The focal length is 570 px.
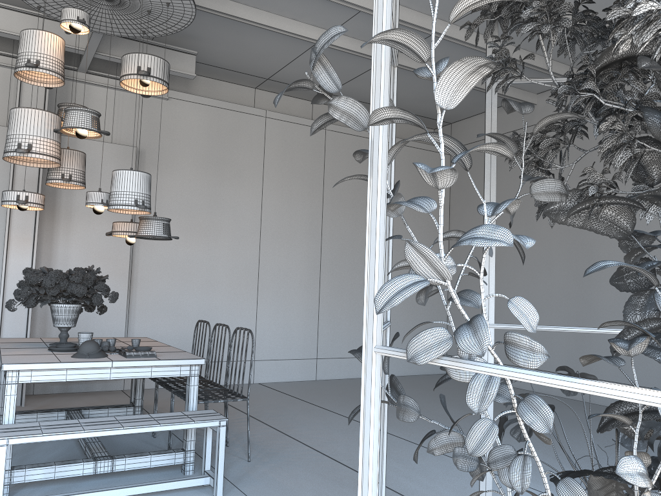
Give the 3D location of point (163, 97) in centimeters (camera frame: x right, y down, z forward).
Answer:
(-216, -194, 741)

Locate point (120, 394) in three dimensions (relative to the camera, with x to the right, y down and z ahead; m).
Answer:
(-2.48, 1.73, 6.77)

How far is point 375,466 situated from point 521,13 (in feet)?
5.34

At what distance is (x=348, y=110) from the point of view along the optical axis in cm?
181

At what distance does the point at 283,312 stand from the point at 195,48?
373cm

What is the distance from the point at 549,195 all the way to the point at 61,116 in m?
4.34

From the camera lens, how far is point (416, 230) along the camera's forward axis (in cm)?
951

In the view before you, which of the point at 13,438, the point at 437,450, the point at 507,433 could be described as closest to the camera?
the point at 437,450

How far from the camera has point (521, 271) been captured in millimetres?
8473

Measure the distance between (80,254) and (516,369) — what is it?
6.51 m

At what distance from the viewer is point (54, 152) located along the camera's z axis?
14.8 feet

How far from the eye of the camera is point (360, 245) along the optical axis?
29.3 ft

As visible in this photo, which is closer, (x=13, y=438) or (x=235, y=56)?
(x=13, y=438)

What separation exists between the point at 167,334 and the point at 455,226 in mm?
5085

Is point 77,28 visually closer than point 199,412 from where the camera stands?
No

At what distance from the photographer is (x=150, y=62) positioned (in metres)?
4.76

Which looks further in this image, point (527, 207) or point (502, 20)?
point (527, 207)

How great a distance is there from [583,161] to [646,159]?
20.1 ft

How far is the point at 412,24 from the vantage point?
20.3ft

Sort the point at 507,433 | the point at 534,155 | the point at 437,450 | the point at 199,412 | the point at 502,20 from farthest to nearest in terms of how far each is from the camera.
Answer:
the point at 507,433 → the point at 199,412 → the point at 502,20 → the point at 534,155 → the point at 437,450

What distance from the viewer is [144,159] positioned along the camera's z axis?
7.32 meters

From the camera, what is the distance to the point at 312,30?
6.55 metres

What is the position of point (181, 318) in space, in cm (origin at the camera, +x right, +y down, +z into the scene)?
(-195, 92, 745)
